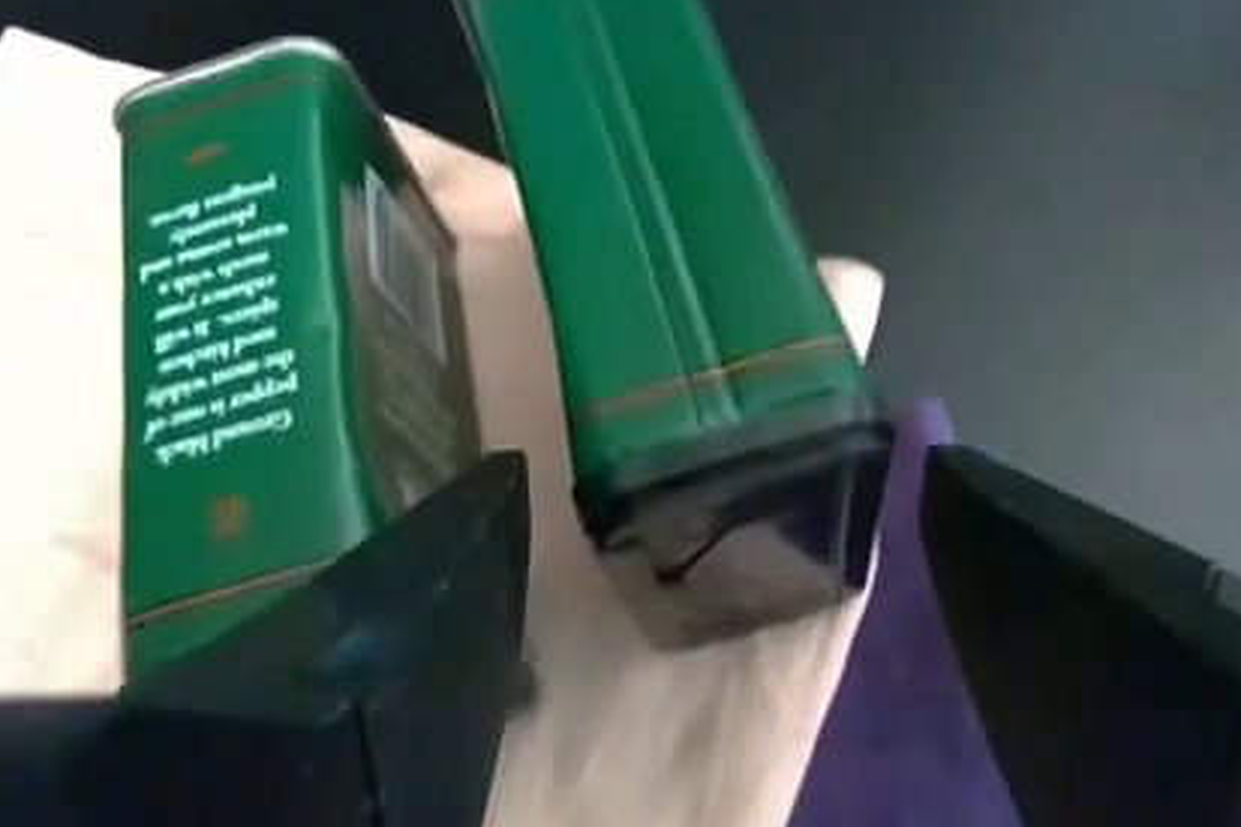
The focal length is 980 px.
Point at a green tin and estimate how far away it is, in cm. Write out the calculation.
Pixel: (722, 410)
Edges: (552, 303), (796, 230)
Size in pixels = √((796 − 552)² + (303 − 230)²) = 255 px
Real size ≈ 2.6 cm
Depth = focal length × real size ÷ size in pixels = 980 × 2.6 ÷ 255 = 10.0 cm
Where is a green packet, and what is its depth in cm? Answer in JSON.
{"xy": [301, 416], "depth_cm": 10.9}
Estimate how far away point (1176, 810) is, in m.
0.066
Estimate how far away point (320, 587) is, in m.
0.072
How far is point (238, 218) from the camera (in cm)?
12.0
